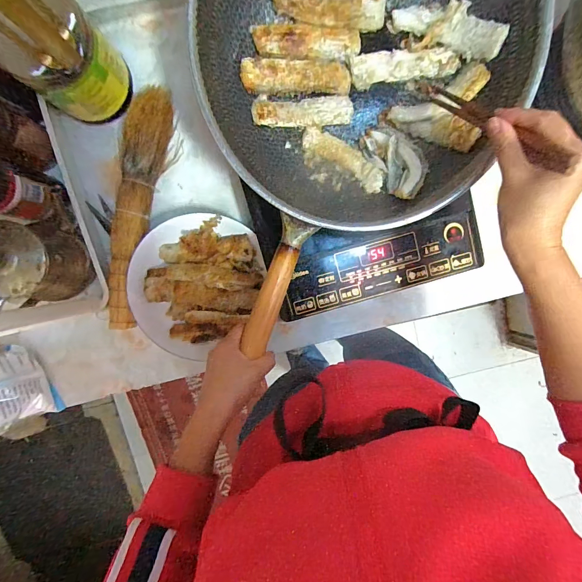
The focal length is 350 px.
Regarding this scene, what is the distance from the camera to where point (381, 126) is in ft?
1.370

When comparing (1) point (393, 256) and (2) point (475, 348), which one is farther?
(2) point (475, 348)

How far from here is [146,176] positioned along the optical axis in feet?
1.499

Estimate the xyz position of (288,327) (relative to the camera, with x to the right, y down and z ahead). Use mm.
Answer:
(-3, 56, 506)

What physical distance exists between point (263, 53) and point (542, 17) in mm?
268

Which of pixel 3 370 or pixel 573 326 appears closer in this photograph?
pixel 573 326

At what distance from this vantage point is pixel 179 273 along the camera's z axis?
0.460m

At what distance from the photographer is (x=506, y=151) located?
0.903 ft

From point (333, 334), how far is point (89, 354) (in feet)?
1.184

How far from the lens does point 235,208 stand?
504 millimetres

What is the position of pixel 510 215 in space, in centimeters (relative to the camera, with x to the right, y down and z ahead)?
(17.9, -6.0, 27.6)

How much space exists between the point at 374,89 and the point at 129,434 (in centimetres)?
135.8

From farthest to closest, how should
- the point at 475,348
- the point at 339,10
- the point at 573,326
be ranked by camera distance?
1. the point at 475,348
2. the point at 339,10
3. the point at 573,326

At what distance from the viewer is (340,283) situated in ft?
1.485

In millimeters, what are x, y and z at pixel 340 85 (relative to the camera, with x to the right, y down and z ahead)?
(57, -228, 404)

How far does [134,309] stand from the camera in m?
0.463

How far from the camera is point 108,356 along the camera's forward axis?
1.718 ft

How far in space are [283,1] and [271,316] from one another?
32.8cm

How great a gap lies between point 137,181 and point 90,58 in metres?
0.124

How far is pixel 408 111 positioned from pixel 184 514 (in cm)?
46.7

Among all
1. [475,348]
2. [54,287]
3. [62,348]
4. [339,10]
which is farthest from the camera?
[475,348]

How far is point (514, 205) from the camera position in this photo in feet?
0.896

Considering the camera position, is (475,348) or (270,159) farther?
(475,348)
